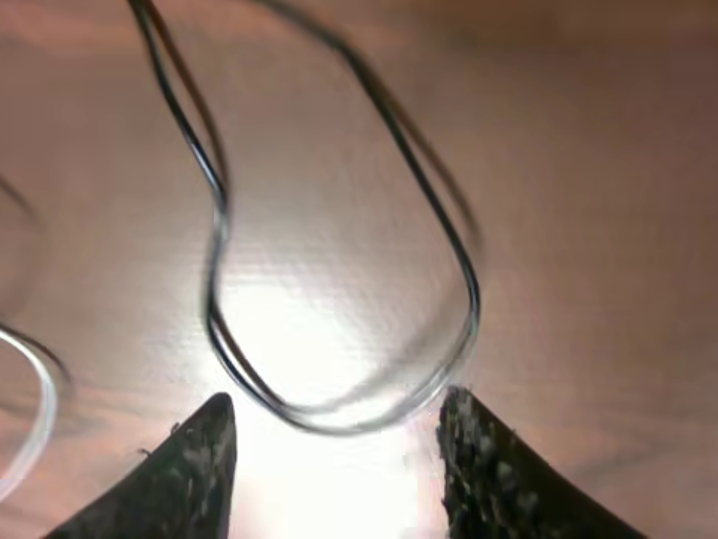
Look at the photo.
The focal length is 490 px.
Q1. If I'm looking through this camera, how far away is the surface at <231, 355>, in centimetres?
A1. about 23.3 cm

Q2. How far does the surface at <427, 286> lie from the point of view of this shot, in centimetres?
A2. about 22.2 cm

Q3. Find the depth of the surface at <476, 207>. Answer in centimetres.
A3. about 21.2 cm

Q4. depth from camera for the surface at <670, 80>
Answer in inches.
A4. about 7.8 in

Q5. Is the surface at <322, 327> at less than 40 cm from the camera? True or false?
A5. true

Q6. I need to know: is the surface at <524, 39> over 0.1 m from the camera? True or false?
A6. true

